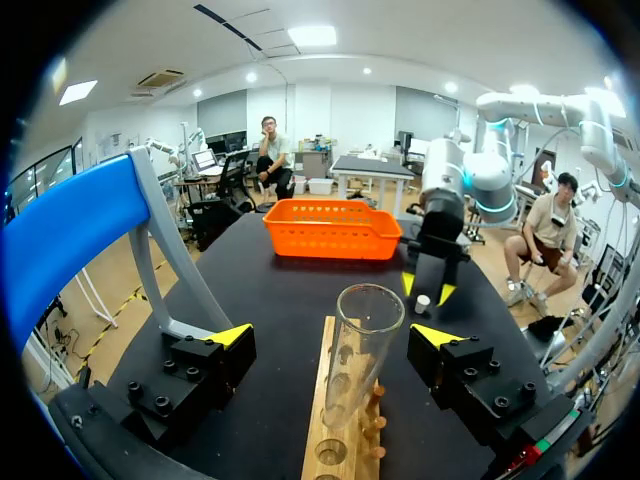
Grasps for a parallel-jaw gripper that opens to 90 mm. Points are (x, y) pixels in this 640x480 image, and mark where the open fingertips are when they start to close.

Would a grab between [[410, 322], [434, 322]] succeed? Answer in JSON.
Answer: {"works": false, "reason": "misses"}

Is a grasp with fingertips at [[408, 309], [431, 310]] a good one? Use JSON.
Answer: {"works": true}

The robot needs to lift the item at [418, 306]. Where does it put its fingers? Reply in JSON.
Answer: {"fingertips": [[409, 304], [431, 313]]}

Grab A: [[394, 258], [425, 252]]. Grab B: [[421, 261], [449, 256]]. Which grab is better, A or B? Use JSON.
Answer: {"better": "A", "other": "slips"}

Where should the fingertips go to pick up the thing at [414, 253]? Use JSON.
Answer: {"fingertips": [[399, 256], [425, 256]]}

